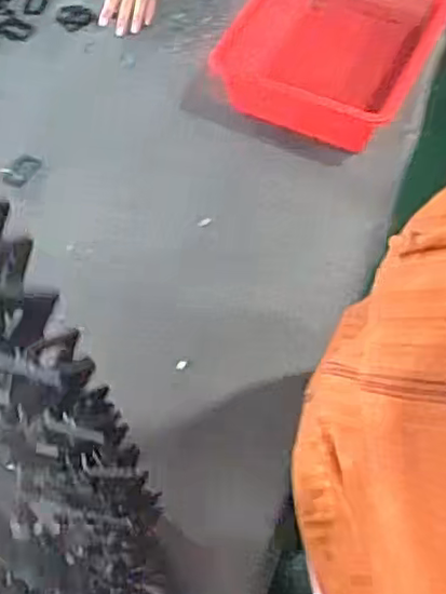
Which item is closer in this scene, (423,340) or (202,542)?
(423,340)

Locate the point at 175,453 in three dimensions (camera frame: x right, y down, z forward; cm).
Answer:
(-5.1, 16.3, 73.5)

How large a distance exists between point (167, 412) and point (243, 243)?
0.243 metres

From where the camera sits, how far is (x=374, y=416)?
290 millimetres

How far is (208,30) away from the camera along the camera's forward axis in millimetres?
1077

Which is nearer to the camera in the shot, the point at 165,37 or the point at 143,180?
the point at 143,180

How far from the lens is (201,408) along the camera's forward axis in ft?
2.510

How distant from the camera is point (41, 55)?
103.6 cm

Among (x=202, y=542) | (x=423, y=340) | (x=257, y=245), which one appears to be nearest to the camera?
(x=423, y=340)

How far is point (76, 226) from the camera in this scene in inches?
34.10

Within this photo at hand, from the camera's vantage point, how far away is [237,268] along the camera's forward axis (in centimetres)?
85.2

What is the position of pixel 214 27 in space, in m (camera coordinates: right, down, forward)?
(-0.014, -0.433, 1.084)

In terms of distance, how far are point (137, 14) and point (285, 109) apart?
0.288 meters

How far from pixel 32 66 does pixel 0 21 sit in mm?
116

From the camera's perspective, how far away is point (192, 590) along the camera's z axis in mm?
677

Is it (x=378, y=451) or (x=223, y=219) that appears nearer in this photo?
(x=378, y=451)

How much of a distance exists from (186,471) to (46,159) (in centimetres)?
46.9

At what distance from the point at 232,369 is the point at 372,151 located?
37.0 cm

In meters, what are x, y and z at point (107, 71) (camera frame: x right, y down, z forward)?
(-0.173, -0.339, 1.002)

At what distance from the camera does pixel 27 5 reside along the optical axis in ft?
3.539

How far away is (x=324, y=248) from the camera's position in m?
0.873

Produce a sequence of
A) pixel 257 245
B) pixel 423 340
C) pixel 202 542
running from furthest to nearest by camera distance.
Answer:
pixel 257 245 → pixel 202 542 → pixel 423 340

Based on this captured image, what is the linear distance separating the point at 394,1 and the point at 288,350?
57.9 centimetres
